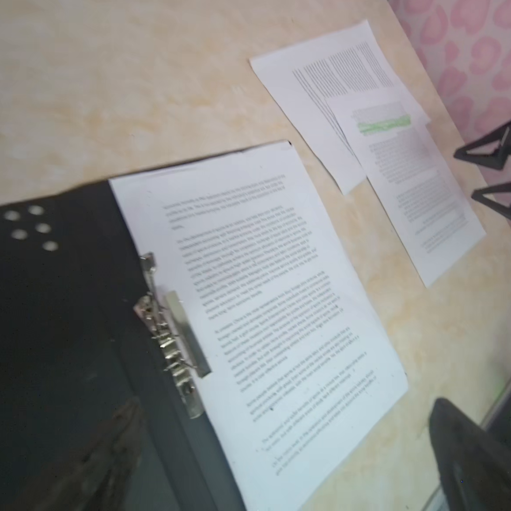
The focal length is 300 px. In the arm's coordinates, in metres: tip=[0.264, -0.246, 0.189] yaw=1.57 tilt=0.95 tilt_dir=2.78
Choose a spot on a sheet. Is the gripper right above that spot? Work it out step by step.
Sheet: at (229, 217)
Going straight down, the gripper lands at: (182, 394)
Error right in the picture ≈ 0.025 m
Error up in the picture ≈ 0.152 m
Picture right, in the arm's axes = (cos(yaw), sin(yaw)) = (cos(1.57), sin(1.57)) = (0.001, 1.000)
Picture up, in the arm's axes = (-sin(yaw), cos(yaw)) = (-1.000, 0.001)
Move = error right × picture right + error up × picture up = 0.025 × (0.001, 1.000) + 0.152 × (-1.000, 0.001) = (-0.152, 0.025) m
Target = tip + move = (0.264, -0.246) + (-0.152, 0.025) = (0.112, -0.221) m
Distance to move = √((-0.152)² + 0.025²) = 0.154 m
Lined up (within 0.02 m)? 0.154 ≥ 0.02, so no
